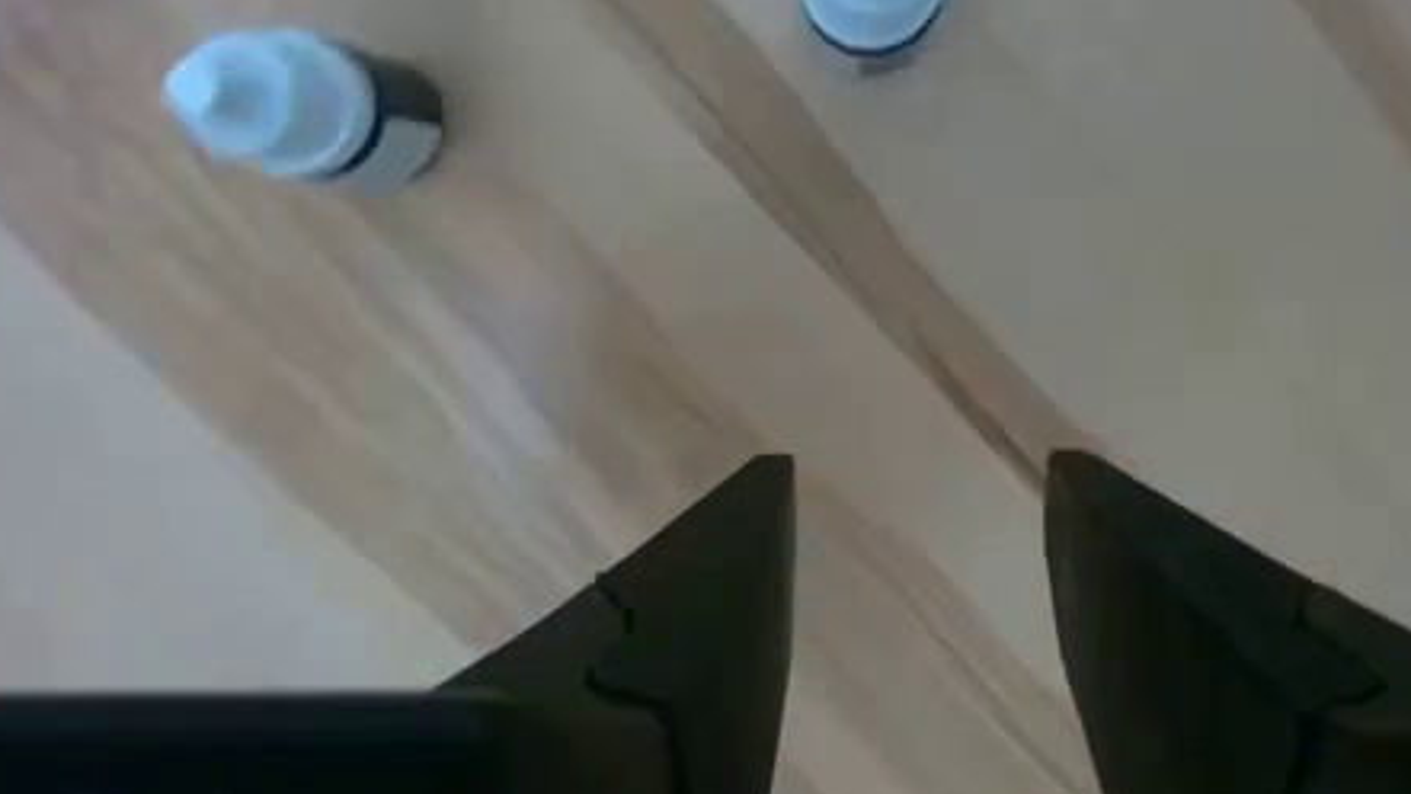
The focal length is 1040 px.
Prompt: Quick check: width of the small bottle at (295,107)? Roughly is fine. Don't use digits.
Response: Two centimetres

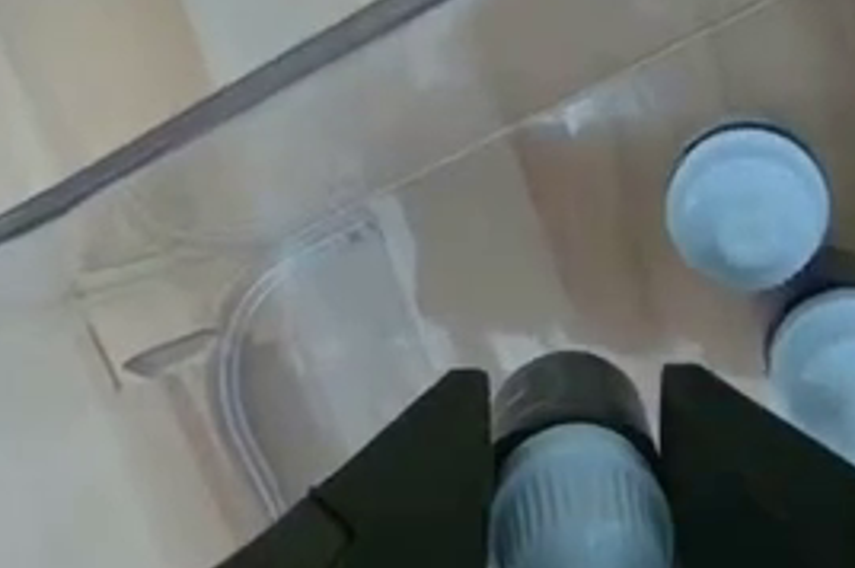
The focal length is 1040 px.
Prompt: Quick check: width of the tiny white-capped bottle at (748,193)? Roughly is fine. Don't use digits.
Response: Two centimetres

